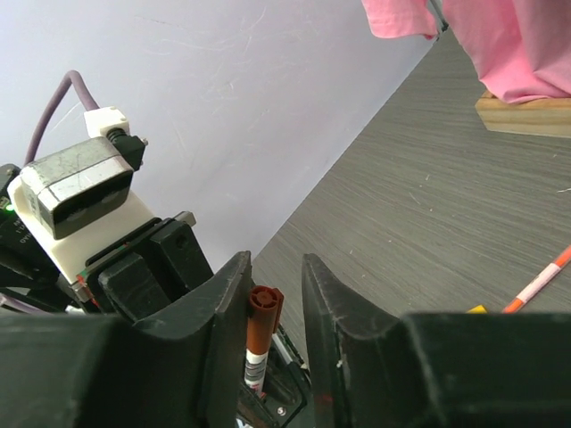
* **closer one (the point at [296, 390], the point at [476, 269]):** point at [476, 269]
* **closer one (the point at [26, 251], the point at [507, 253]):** point at [26, 251]
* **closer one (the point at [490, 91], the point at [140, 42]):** point at [490, 91]
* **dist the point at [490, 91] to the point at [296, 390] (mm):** 467
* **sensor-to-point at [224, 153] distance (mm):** 725
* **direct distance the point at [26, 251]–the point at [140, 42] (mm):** 513
